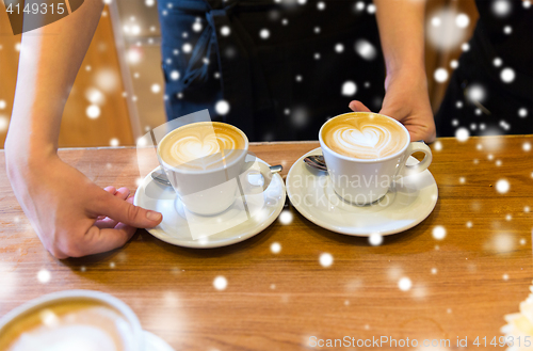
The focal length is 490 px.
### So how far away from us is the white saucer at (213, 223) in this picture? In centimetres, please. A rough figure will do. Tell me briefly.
Looking through the camera, the white saucer at (213, 223) is about 51 centimetres away.

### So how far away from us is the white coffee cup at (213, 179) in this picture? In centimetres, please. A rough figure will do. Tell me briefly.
Looking through the camera, the white coffee cup at (213, 179) is about 49 centimetres away.

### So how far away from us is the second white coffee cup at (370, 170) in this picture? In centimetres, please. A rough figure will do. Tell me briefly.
Looking through the camera, the second white coffee cup at (370, 170) is about 50 centimetres away.

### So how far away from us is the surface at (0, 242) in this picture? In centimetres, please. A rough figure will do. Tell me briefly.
Looking through the camera, the surface at (0, 242) is about 51 centimetres away.

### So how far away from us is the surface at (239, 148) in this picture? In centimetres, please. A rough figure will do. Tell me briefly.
Looking through the camera, the surface at (239, 148) is about 51 centimetres away.

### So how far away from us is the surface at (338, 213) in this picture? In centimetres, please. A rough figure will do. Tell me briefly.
Looking through the camera, the surface at (338, 213) is about 52 centimetres away.

